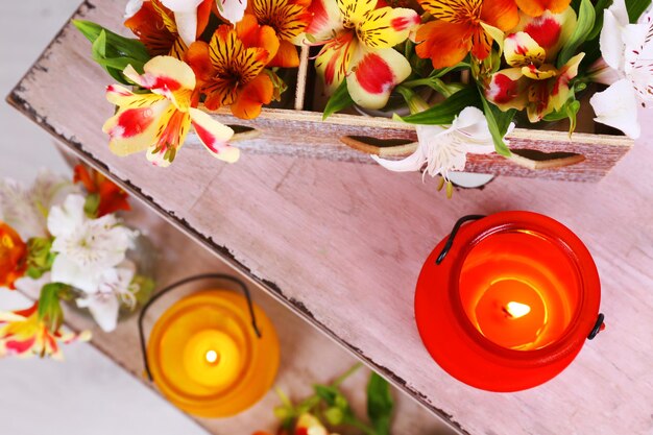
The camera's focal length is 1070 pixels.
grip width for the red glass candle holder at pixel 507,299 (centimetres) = 9.0
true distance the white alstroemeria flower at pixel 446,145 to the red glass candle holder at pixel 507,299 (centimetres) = 10.8
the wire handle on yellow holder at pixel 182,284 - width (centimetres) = 7.6
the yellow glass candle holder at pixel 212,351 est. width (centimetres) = 9.0
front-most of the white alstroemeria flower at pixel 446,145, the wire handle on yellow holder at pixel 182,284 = white alstroemeria flower
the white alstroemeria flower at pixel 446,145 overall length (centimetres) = 6.1
